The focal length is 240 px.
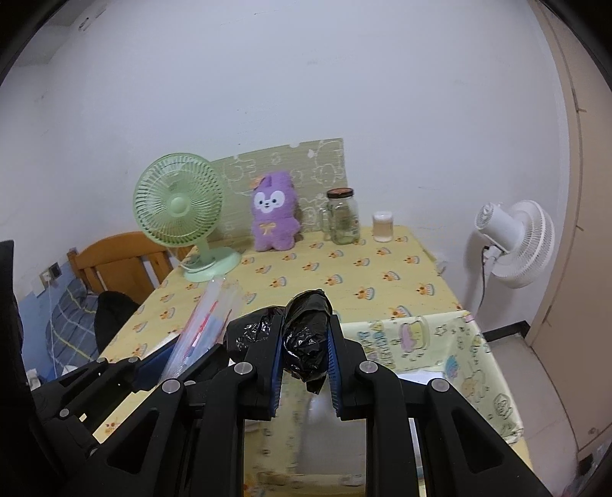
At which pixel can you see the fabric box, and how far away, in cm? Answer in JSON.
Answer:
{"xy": [451, 344], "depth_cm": 21.5}

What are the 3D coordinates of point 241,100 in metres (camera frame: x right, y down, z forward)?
(-0.184, -0.479, 0.554)

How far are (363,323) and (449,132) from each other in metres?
0.679

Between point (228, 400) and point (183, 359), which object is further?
point (183, 359)

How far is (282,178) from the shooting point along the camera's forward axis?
63.1 centimetres

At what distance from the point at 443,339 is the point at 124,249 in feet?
3.617

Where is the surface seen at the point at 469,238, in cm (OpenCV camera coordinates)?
(59.5, -8.8, 69.4)

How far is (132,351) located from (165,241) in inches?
10.01

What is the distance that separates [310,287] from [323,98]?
0.520 m

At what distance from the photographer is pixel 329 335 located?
99 millimetres

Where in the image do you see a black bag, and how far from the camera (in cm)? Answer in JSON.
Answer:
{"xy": [306, 340], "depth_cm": 9.9}

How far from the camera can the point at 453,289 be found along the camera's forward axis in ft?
2.624

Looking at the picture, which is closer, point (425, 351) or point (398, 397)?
point (398, 397)

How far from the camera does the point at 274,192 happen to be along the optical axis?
2.040 ft

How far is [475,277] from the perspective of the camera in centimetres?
76.3

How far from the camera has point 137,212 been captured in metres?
0.415

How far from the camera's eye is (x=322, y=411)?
225mm

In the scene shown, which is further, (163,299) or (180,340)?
(163,299)

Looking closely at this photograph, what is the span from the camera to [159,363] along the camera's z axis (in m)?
0.114
